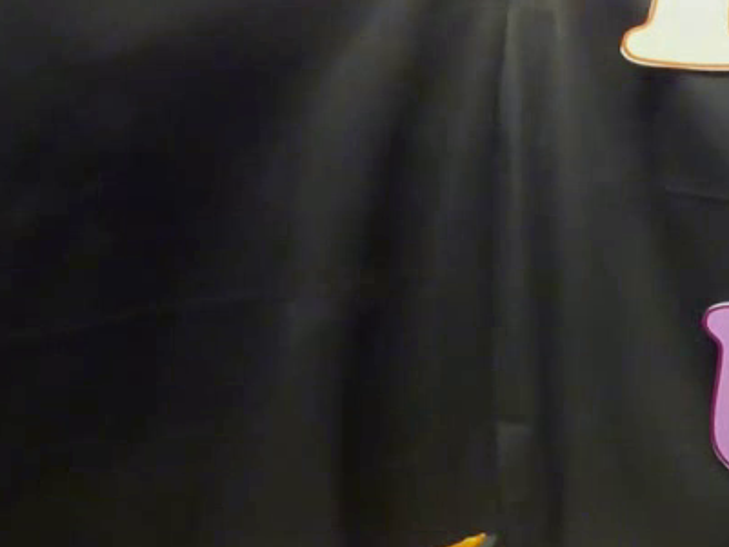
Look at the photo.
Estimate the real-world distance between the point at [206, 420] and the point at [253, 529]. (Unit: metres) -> 0.123 m.
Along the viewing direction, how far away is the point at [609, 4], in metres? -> 0.672 m.
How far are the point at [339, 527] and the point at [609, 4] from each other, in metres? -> 0.797 m.
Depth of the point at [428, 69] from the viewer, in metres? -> 0.624 m.
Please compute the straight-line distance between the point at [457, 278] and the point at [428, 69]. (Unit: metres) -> 0.283 m.
